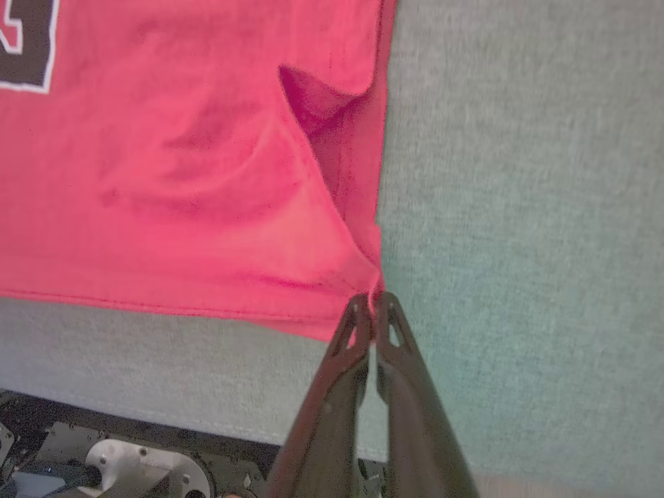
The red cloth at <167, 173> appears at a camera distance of 15.3 centimetres.
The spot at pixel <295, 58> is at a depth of 13.8 centimetres.
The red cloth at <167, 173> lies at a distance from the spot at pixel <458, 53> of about 12.8 centimetres.
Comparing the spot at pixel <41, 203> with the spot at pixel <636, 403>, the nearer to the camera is the spot at pixel <636, 403>.
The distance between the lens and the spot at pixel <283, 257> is 13.9 centimetres.
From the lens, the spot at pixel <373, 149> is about 13.8 centimetres away.
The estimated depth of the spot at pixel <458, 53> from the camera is 13.4 centimetres.
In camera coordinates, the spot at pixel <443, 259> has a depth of 13.6 centimetres.
